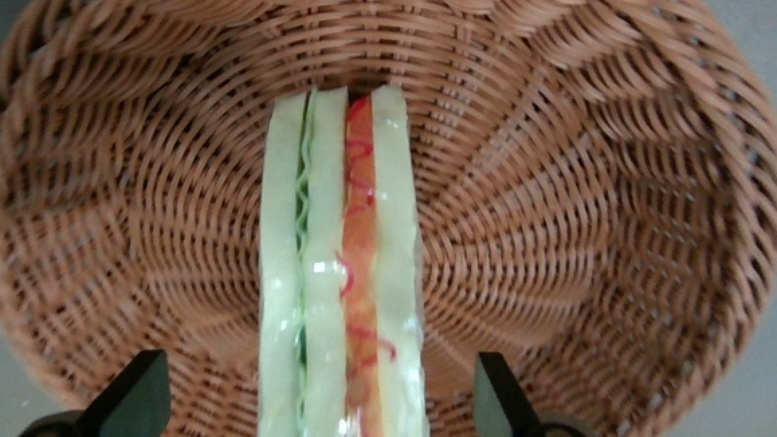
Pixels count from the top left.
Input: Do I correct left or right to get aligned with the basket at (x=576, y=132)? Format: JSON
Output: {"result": "right"}
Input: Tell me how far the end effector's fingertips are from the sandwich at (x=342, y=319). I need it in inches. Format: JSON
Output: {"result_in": 0.6}
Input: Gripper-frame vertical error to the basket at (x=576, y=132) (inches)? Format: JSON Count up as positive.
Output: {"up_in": 2.7}
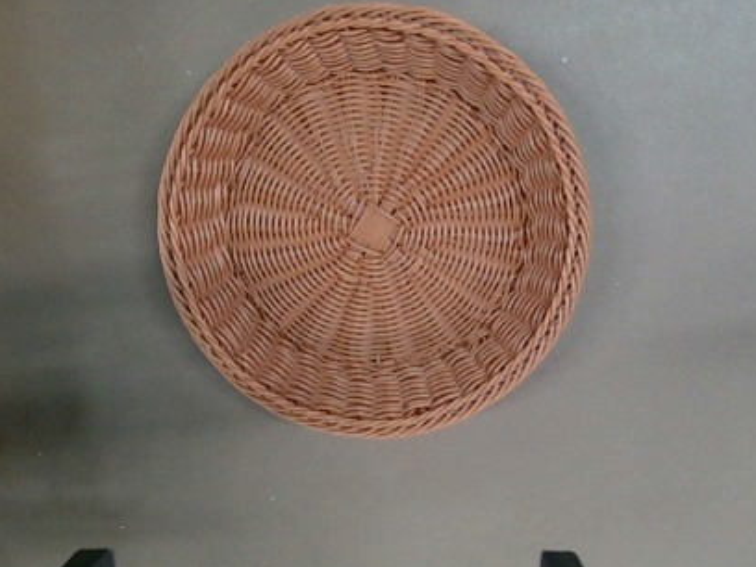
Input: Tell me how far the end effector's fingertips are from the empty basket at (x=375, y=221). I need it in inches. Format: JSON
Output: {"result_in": 15.1}
